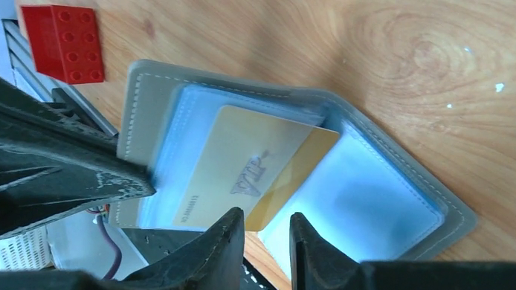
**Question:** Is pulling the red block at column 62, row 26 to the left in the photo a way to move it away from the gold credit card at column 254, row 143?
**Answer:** Yes.

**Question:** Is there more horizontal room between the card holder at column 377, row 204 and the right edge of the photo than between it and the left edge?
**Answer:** No.

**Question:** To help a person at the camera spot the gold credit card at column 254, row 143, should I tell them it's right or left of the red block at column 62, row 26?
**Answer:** Right.

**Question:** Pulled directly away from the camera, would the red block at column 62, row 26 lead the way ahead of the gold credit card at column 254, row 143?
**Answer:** Yes.

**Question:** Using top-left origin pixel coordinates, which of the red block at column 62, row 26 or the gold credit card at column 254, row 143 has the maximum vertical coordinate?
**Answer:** The gold credit card.

